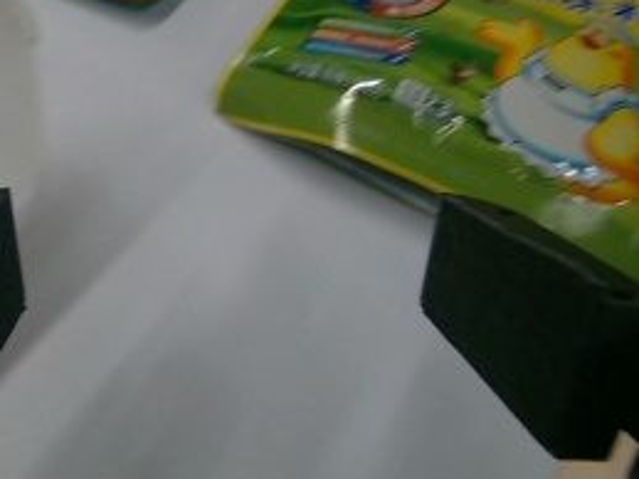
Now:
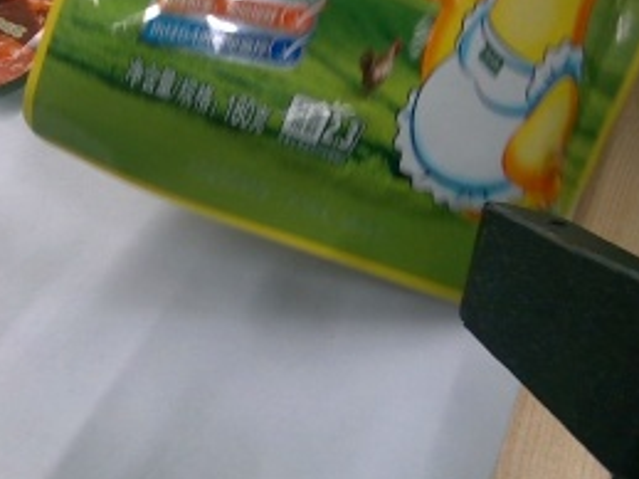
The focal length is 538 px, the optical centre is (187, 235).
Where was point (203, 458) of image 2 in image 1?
[338, 321]
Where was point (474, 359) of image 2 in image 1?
hidden
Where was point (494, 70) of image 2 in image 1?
moved
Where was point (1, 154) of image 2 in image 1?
[141, 61]
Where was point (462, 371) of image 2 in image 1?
hidden
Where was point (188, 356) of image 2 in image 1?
[321, 241]
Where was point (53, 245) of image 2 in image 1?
[195, 141]
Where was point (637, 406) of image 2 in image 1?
on the gripper
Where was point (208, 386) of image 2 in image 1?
[340, 266]
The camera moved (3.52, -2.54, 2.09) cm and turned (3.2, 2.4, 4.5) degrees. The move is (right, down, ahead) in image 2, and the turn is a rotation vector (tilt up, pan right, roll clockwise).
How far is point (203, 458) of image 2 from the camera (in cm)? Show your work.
Same point in image 1: (338, 321)
Lens distortion: small
With the camera's turn undone = (338, 321) rotated by (-3.2, -2.4, -4.5) degrees = (323, 340)
Disparity in x = 323 − 203 = 120 px
Pixels from centre = 323 − 187 = 136 px
Depth = (focal length × move right − pixels from centre × move ahead) ÷ disparity = (538 × 3.52 − 136 × 2.09) ÷ 120 = (1893.76 − 284.24) ÷ 120 = 1609.52 ÷ 120 = 13.4 cm
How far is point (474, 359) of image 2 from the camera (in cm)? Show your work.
Same point in image 1: hidden, so can't triangulate
Depth by eye ≈ 15.0 cm
